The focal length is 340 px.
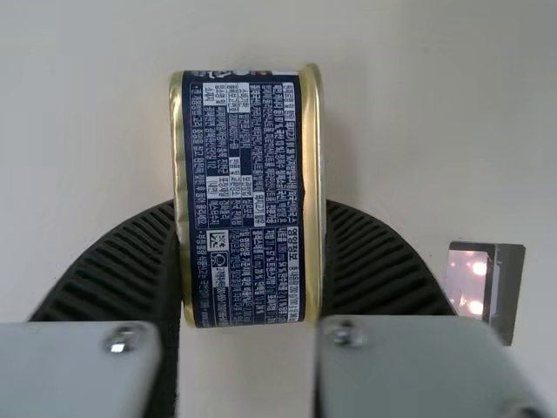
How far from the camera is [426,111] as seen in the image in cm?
18.6

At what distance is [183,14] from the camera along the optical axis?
0.160m

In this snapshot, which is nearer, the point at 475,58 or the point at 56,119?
the point at 56,119

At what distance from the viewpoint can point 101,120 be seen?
159 millimetres

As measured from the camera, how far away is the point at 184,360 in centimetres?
17.6

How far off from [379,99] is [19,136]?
0.574ft

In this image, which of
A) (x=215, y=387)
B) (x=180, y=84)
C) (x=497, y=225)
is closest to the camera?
(x=180, y=84)

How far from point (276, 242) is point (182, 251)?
0.028 metres

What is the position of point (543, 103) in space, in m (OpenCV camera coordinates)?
(0.155, -0.062, 0.198)

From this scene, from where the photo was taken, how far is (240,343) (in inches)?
7.04

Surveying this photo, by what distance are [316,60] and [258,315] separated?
0.426 ft

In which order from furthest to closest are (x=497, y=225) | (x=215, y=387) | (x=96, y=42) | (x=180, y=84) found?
1. (x=497, y=225)
2. (x=215, y=387)
3. (x=96, y=42)
4. (x=180, y=84)

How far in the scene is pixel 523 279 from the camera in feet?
0.676

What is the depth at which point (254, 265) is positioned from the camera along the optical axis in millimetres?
105

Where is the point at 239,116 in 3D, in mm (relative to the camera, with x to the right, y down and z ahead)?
(-12, -27, 101)

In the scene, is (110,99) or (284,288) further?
(110,99)

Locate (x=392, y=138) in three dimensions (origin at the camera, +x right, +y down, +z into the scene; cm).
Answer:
(6.1, -3.8, 18.4)

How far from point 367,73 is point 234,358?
0.541ft

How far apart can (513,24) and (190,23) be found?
0.178 metres

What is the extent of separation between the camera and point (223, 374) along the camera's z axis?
0.179 m

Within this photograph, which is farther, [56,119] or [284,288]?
[56,119]

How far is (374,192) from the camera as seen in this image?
0.185 m

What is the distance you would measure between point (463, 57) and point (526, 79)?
0.042m
